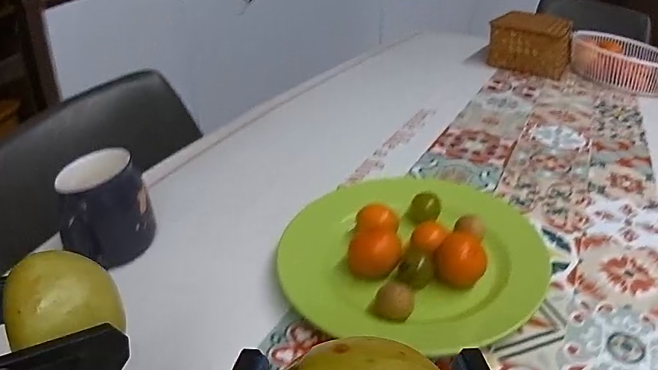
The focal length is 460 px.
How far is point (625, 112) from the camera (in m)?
0.686
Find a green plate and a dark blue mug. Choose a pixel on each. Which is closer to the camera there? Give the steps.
Green plate: at (450, 319), depth ≈ 31.7 cm
Dark blue mug: at (106, 218), depth ≈ 35.1 cm
Compare the depths: 31.7 < 35.1
Closer to the camera: green plate
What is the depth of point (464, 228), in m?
0.378
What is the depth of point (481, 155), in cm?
53.7
